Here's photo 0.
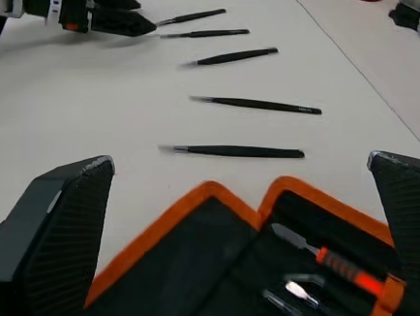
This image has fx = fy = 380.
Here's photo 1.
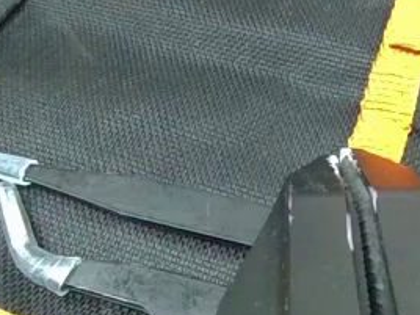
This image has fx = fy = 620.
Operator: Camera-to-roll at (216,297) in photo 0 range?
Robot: 0.230 m
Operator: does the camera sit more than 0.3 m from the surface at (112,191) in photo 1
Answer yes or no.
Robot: No
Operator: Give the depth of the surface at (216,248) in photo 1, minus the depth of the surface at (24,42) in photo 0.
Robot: -0.327 m
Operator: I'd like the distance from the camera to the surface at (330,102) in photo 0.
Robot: 0.374 m
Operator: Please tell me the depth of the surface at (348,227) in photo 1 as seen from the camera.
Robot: 0.072 m
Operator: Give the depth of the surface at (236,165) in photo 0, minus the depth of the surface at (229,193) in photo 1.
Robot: 0.204 m
